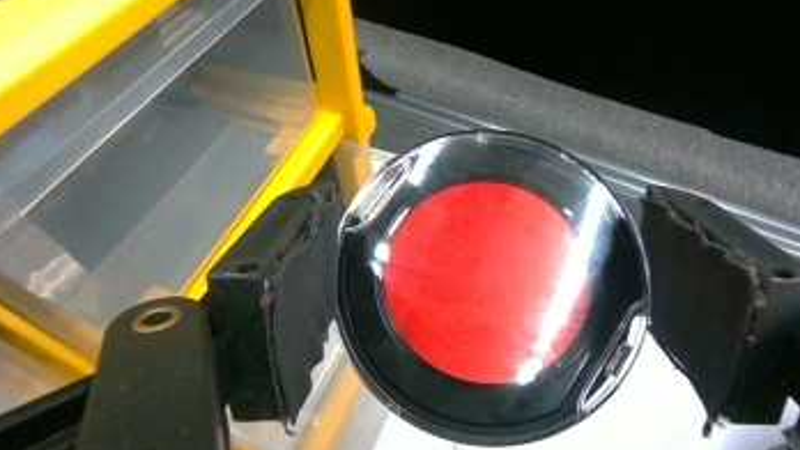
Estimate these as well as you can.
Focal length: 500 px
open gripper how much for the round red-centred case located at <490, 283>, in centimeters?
5.1 centimeters
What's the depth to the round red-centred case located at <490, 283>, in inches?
3.3 inches
